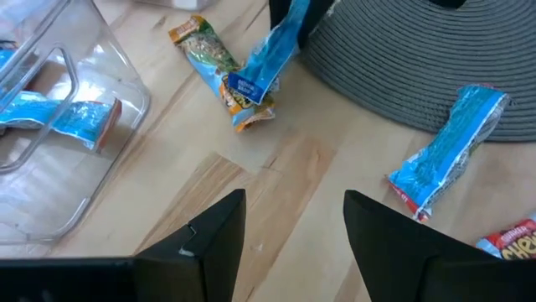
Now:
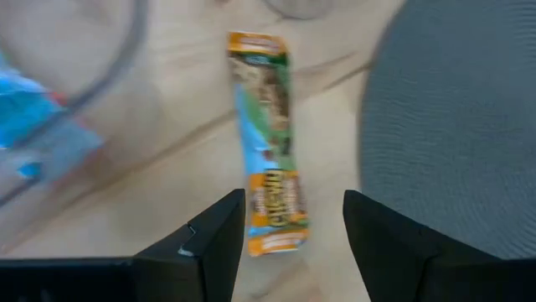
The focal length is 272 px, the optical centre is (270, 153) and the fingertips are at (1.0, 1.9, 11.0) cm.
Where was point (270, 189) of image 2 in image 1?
[229, 87]
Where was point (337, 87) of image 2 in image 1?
[254, 22]
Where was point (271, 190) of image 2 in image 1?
[230, 88]
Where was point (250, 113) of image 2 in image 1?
[198, 58]
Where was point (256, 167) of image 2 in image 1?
[216, 83]
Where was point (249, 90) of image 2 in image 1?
[192, 48]
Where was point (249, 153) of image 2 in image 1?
[209, 80]
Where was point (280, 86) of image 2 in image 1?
[211, 38]
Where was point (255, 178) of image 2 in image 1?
[219, 89]
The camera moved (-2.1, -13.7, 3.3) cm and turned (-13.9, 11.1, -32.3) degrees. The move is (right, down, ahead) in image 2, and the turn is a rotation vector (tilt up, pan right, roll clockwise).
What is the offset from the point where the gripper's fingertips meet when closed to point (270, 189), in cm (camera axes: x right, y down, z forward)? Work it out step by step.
In image 1: (229, 87)
Lens distortion: small
With the camera's turn undone = (229, 87) rotated by (13.9, -11.1, 32.3) degrees = (237, -19)
Shift in y = -19 − 189 = -208 px
Pixels from centre = -19 − 153 = -172 px
Depth = (focal length × move down − pixels from centre × move ahead) ÷ shift = (272 × (-13.7) − (-172) × 3.3) ÷ (-208) = (-3726.4 − (-567.6)) ÷ (-208) = -3158.8 ÷ (-208) = 15.2 cm
Right of the camera = (x − centre x) × depth ÷ focal length = (270 − 270) × 15.2 ÷ 272 = 0.0 cm
Down from the camera = (y − centre y) × depth ÷ focal length = (189 − 153) × 15.2 ÷ 272 = 2.0 cm
From the fingertips = (right, down, depth) − fingertips = (0.0, 2.0, 15.2) − (1.0, 1.9, 11.0) = (-1.0, 0.1, 4.2) cm
Between the fingers? no
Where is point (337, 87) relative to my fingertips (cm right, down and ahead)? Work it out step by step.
In image 1: (254, 22)
Lens distortion: small
With the camera's turn undone = (254, 22) rotated by (13.9, -11.1, 32.3) degrees = (302, -70)
Shift in y = -70 − 87 = -157 px
Pixels from centre = -70 − 153 = -223 px
Depth = (focal length × move down − pixels from centre × move ahead) ÷ shift = (272 × (-13.7) − (-223) × 3.3) ÷ (-157) = (-3726.4 − (-735.9)) ÷ (-157) = -2990.5 ÷ (-157) = 19.0 cm
Right of the camera = (x − centre x) × depth ÷ focal length = (337 − 270) × 19.0 ÷ 272 = 4.7 cm
Down from the camera = (y − centre y) × depth ÷ focal length = (87 − 153) × 19.0 ÷ 272 = -4.6 cm
From the fingertips = (right, down, depth) − fingertips = (4.7, -4.6, 19.0) − (1.0, 1.9, 11.0) = (3.7, -6.5, 8.0) cm
Between the fingers? no
